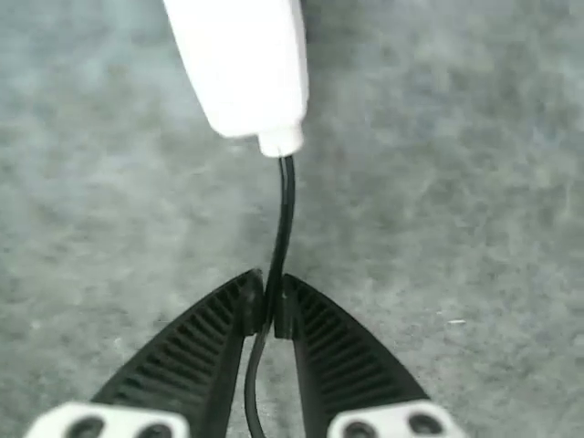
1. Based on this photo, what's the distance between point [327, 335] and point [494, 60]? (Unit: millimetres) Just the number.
77
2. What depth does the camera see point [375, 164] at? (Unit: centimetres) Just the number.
11.1
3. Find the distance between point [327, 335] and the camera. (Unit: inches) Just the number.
4.0
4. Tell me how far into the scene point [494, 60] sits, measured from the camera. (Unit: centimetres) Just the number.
9.9
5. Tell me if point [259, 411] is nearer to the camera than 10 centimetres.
nope
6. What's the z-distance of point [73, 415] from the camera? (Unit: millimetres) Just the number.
71
